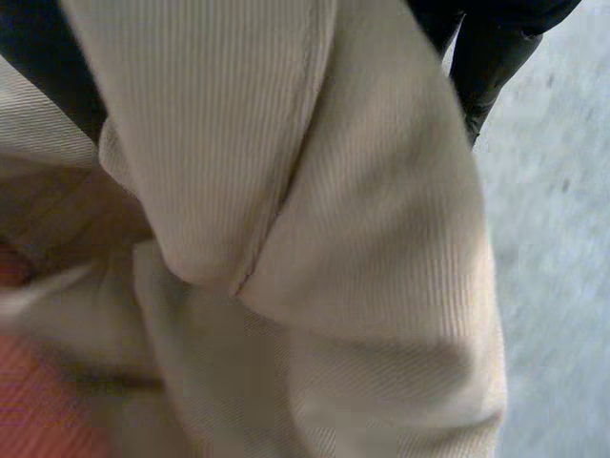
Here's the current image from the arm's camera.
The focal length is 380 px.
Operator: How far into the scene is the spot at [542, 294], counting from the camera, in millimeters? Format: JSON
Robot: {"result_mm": 442}
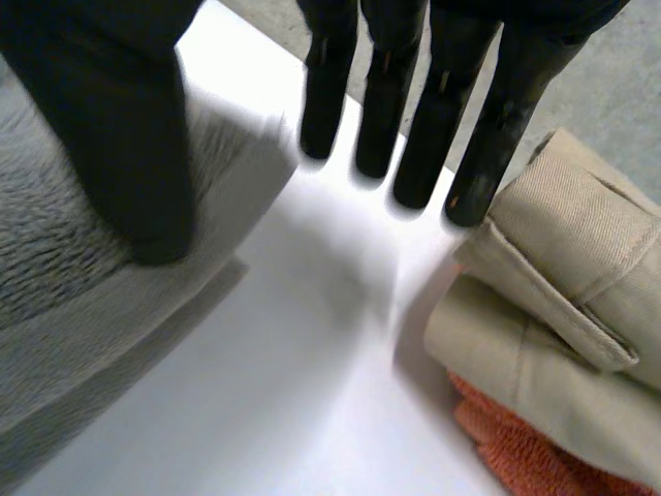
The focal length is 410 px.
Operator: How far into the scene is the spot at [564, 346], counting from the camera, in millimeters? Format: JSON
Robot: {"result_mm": 126}
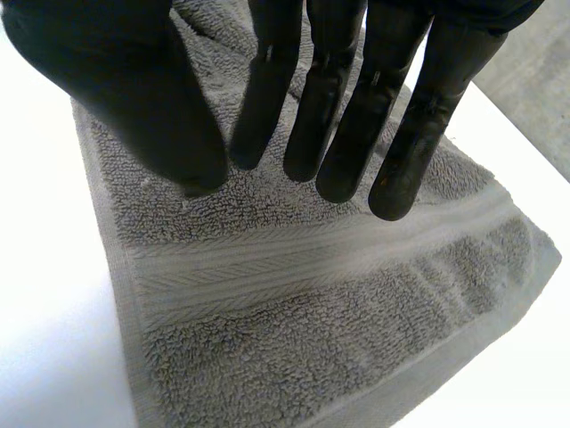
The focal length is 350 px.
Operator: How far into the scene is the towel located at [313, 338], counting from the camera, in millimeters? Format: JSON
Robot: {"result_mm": 165}
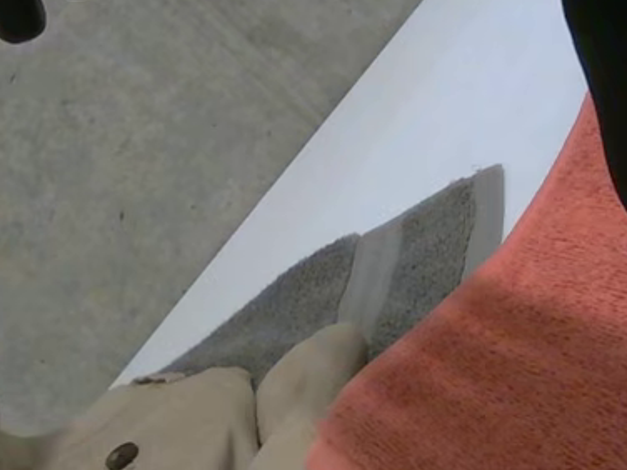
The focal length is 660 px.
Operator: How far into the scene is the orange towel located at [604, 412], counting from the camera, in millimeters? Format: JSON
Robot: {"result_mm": 205}
